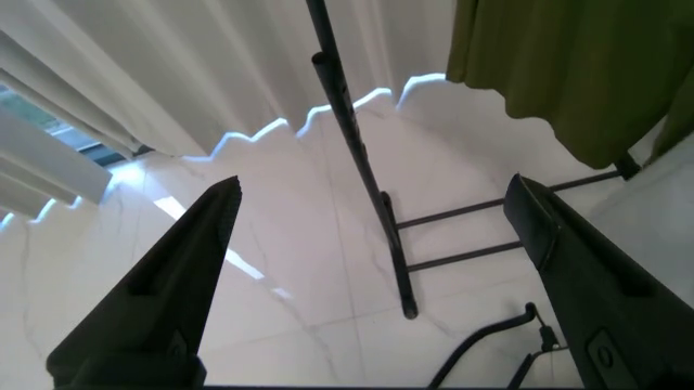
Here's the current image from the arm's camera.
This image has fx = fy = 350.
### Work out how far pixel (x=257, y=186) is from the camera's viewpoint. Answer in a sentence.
It's 1.4 metres away.

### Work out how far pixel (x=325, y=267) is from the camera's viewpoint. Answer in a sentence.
It's 1.1 metres away.

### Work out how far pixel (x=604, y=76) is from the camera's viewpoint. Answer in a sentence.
It's 0.5 metres away.

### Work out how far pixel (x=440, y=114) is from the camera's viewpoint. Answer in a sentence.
It's 1.3 metres away.

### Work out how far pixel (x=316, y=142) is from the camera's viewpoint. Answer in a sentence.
It's 1.4 metres away.

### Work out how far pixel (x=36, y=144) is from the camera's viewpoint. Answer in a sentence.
It's 1.3 metres away.

